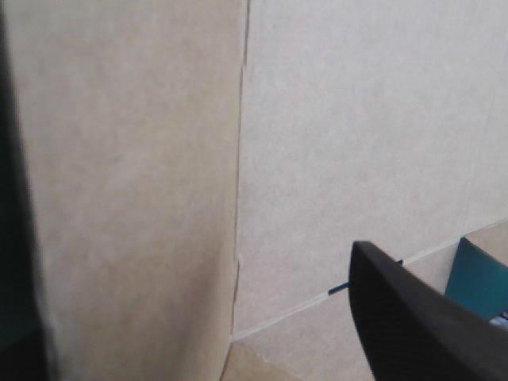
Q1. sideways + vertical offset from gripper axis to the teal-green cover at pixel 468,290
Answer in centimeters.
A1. Move 16.3 centimeters to the right and 11.7 centimeters down.

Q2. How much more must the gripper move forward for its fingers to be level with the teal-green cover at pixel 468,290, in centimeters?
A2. 14.4 centimeters.

